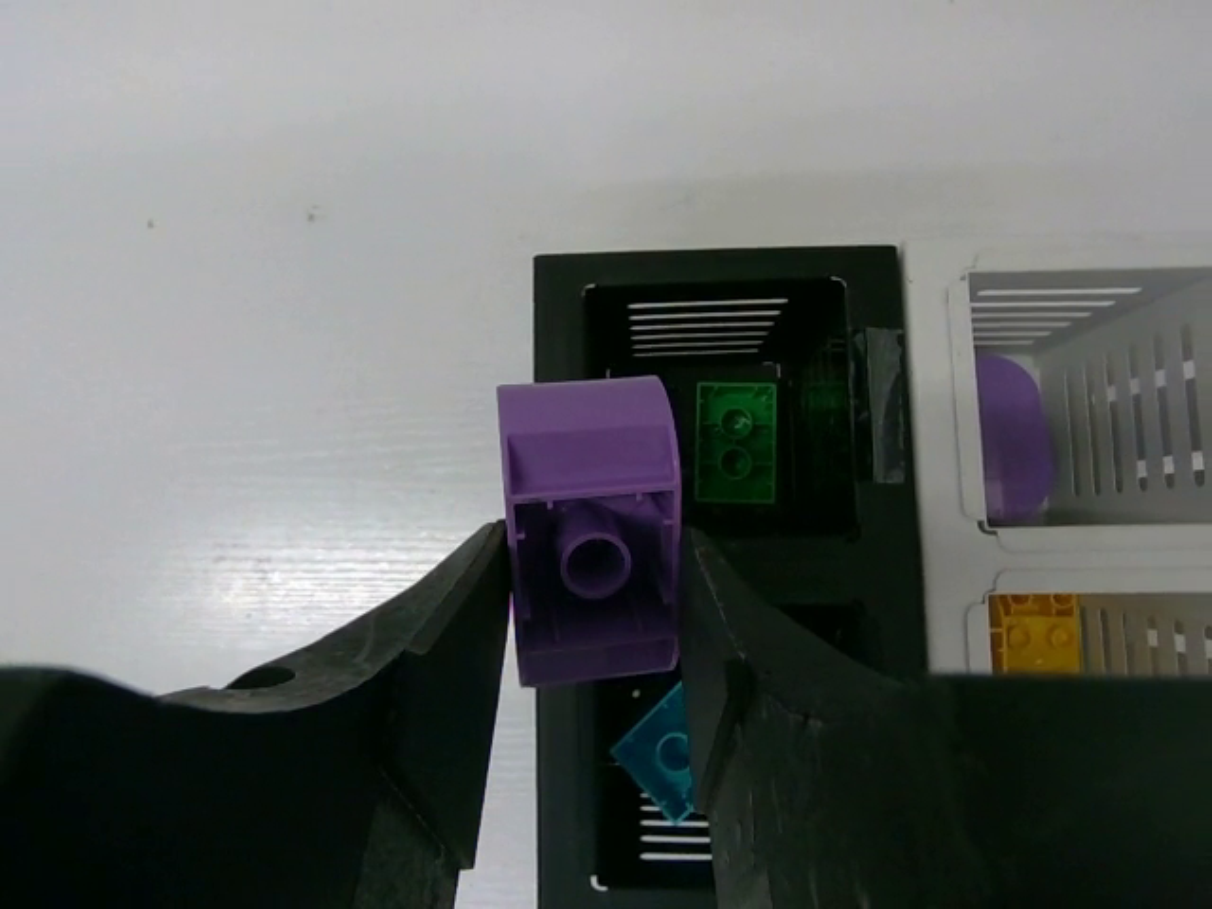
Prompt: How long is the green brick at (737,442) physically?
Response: That's around 4.9 cm.

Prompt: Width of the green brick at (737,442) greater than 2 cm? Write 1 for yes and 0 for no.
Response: 1

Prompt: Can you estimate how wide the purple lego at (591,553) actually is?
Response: Probably around 3.2 cm.

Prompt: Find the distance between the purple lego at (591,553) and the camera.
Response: It's roughly 15.1 cm from the lens.

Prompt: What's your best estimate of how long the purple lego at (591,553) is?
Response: It's about 6.0 cm long.

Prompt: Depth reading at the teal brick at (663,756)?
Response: About 24.0 cm.

